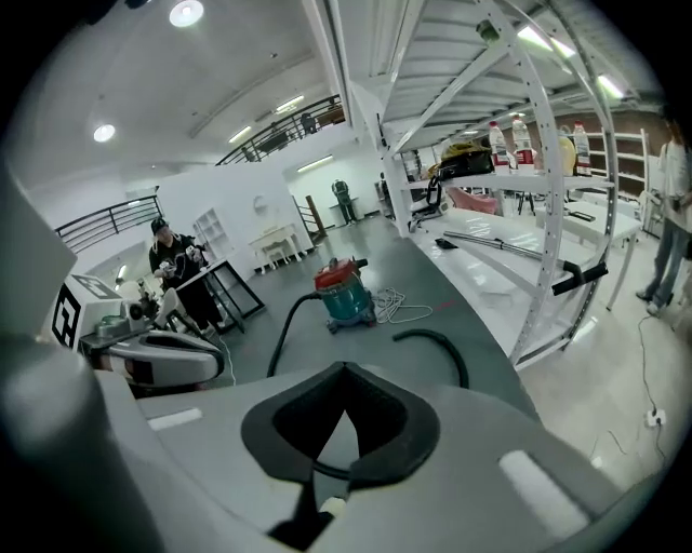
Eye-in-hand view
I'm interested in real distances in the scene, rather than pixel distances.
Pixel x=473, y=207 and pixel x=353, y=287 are 2.35 metres apart.
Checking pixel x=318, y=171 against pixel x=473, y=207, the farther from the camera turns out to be pixel x=318, y=171.
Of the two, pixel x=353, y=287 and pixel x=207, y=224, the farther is pixel x=207, y=224.
